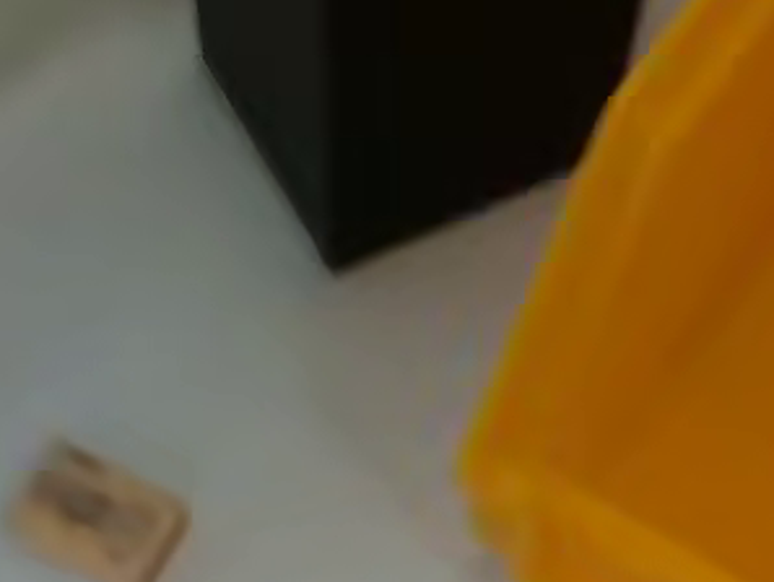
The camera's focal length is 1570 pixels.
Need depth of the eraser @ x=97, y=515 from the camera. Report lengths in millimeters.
Around 321 mm.
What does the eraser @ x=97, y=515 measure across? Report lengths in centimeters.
Around 2.4 cm.
